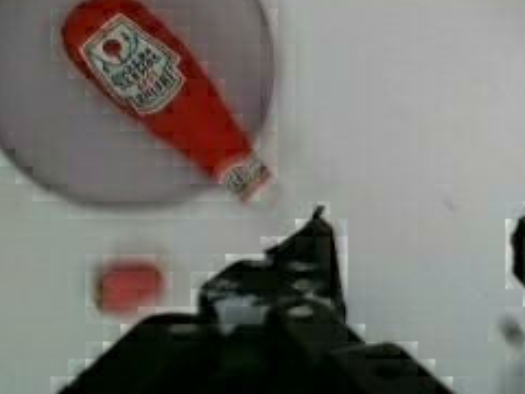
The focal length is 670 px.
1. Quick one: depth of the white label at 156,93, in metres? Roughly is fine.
0.52 m
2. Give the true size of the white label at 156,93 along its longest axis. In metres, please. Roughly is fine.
0.07 m
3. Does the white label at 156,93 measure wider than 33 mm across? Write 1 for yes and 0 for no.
1
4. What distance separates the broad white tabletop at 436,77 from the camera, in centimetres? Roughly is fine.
58 cm
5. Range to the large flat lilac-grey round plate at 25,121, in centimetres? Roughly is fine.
55 cm
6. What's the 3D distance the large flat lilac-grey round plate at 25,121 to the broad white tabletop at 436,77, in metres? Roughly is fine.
0.35 m
